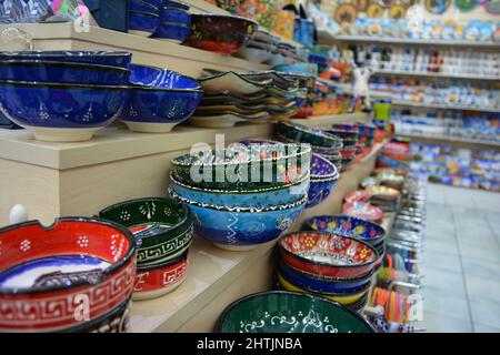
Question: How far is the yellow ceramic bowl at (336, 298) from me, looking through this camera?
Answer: 27.6in

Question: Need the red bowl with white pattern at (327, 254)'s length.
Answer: 5.4in

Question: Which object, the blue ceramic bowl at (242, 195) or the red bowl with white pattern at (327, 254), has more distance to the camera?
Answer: the red bowl with white pattern

